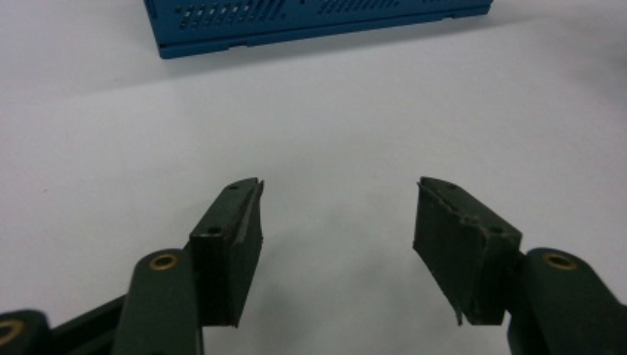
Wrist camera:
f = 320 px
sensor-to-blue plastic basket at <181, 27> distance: 17.2 cm
